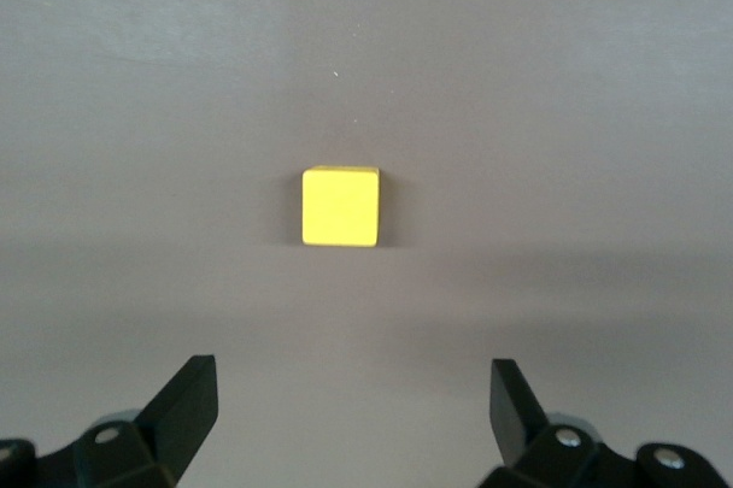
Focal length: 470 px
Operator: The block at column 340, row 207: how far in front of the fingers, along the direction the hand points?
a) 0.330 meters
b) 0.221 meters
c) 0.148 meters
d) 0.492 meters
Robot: c
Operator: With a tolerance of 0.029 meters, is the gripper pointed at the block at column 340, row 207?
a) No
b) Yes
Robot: a
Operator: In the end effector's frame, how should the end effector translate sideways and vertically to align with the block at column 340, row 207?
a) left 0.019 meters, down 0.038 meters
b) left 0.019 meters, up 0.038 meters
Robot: b
